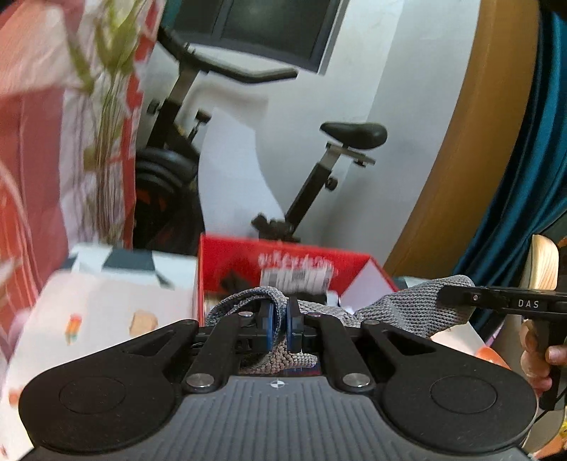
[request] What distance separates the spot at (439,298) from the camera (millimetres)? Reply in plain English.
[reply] Relative to the camera, the spot at (439,298) sits at a depth of 223 millimeters.
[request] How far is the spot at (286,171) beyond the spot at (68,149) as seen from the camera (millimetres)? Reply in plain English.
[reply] Taking the spot at (68,149) as the reference, the spot at (286,171) is farther away by 868 millimeters.
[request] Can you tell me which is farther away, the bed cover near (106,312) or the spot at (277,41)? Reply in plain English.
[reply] Of the bed cover near (106,312) and the spot at (277,41), the one sitting further away is the spot at (277,41).
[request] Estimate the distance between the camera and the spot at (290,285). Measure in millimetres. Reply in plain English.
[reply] The estimated depth of the spot at (290,285) from the camera is 457 millimeters.
